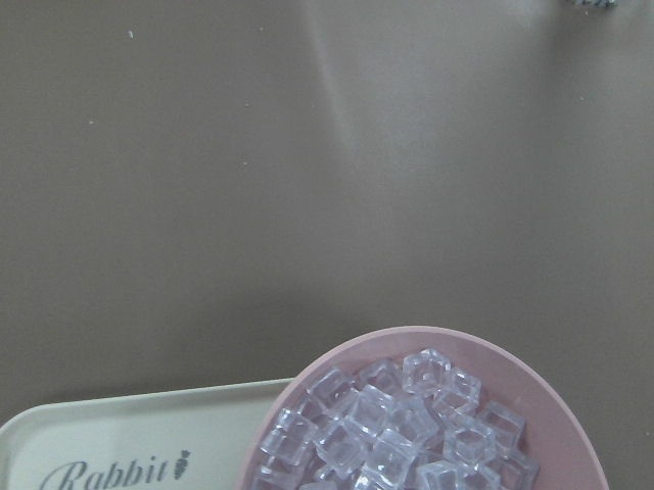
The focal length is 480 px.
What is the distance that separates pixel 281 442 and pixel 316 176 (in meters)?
0.221

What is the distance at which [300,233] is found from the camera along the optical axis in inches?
14.85

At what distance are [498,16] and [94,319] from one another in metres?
0.490

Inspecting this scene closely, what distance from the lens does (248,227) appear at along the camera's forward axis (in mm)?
370

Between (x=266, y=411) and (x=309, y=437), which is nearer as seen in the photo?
(x=309, y=437)

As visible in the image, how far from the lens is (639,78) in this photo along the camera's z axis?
1.709ft

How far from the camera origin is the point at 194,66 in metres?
0.412

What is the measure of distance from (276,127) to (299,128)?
0.020 metres

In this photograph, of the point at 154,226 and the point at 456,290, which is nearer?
the point at 154,226

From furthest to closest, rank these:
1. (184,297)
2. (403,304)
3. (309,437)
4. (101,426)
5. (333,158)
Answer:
(333,158)
(403,304)
(184,297)
(101,426)
(309,437)

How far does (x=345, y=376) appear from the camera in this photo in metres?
0.283

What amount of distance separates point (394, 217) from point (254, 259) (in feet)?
0.402

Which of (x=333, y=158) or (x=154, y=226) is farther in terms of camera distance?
(x=333, y=158)

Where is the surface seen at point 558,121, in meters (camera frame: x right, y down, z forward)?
(0.230, -0.126, 0.474)

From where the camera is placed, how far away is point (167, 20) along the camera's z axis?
424mm

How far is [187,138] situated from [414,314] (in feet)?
0.758

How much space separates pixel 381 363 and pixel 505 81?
1.102ft

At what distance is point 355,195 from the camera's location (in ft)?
1.308

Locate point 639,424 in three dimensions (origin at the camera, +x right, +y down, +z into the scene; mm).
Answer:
(250, 141, 378)

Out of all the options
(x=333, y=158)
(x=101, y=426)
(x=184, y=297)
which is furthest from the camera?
(x=333, y=158)

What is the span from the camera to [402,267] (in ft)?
1.259

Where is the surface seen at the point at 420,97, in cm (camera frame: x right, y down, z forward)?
(8.8, -14.2, 44.9)

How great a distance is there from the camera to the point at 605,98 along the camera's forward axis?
0.499 meters
